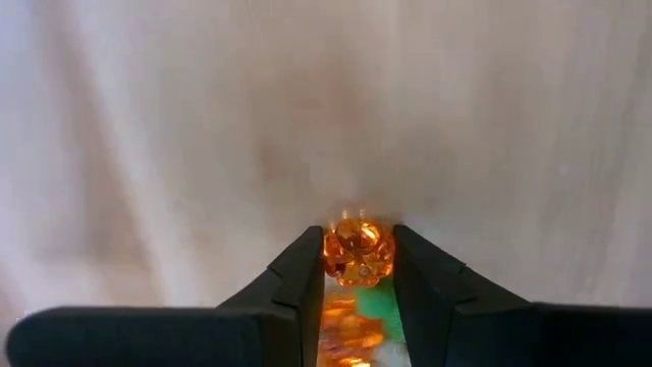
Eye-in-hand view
What depth would a depth sensor at the camera report for pixel <327, 228>?
a: 214 millimeters
b: 113 millimeters
b
How much distance lies between pixel <586, 275> and pixel <558, 178>, point to point?
a: 19 millimeters
b: 42 millimeters
b
Depth of pixel <162, 217> from the viewer?
a: 113 millimeters
b: 61 millimeters
a
